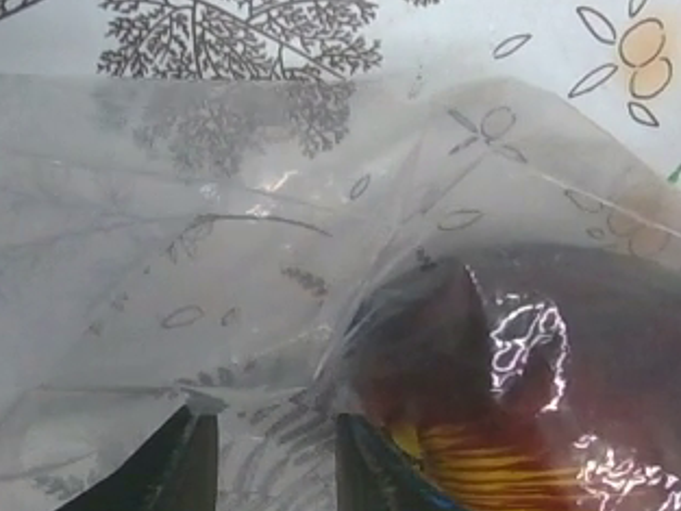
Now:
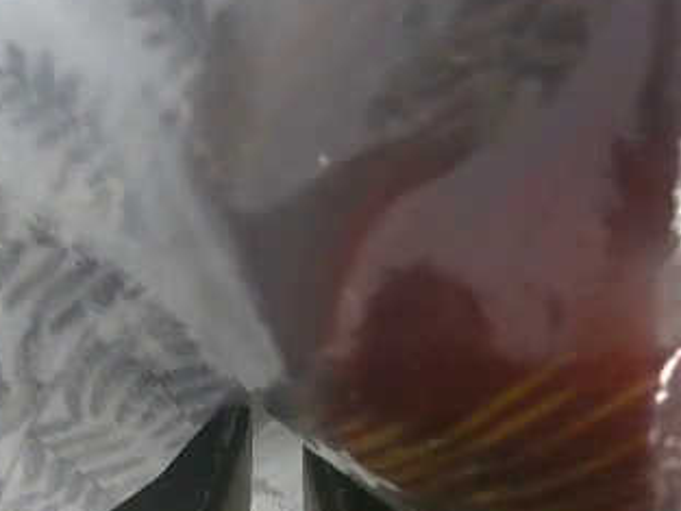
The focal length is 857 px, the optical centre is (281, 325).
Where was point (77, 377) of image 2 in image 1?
[291, 496]
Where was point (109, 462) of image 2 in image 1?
out of view
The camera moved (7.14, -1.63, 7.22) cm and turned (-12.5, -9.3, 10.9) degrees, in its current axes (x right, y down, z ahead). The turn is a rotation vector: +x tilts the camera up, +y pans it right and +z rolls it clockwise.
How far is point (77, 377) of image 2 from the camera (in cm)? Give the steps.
Same point in image 1: (291, 496)
Lens distortion: small
Without the rotation = (291, 496) rotated by (12.5, 9.3, -10.9) degrees = (444, 291)
Parallax in x = 444 - 77 = 367 px
Pixels from centre = 444 - 281 = 163 px
Depth = (focal length * move right - pixels from centre * move ahead) / parallax = (857 * 7.14 - 163 * 7.22) / 367 = (6118.98 - 1176.86) / 367 = 4942.12 / 367 = 13.5 cm
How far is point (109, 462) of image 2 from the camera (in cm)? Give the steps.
Same point in image 1: out of view, so can't triangulate
Estimated depth: about 14.9 cm
